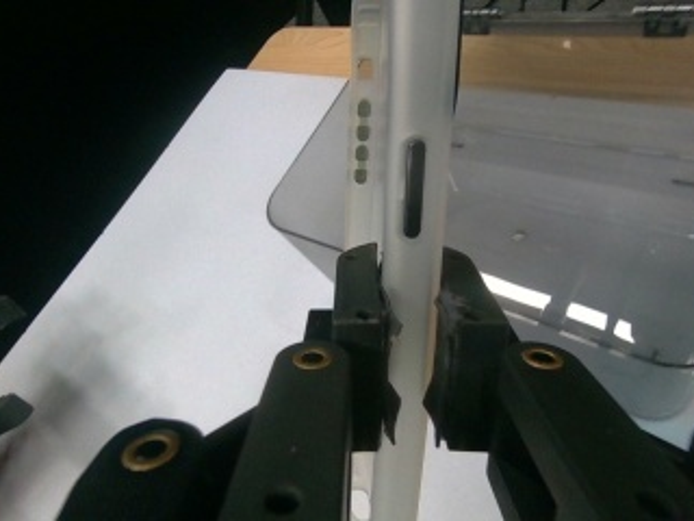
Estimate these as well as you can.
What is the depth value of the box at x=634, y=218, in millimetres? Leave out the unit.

285

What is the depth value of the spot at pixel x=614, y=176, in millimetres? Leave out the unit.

303

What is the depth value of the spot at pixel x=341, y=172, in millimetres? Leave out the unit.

323

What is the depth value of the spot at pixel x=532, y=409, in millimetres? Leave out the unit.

63

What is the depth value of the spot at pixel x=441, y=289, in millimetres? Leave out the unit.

88

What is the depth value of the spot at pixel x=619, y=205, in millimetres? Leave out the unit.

293

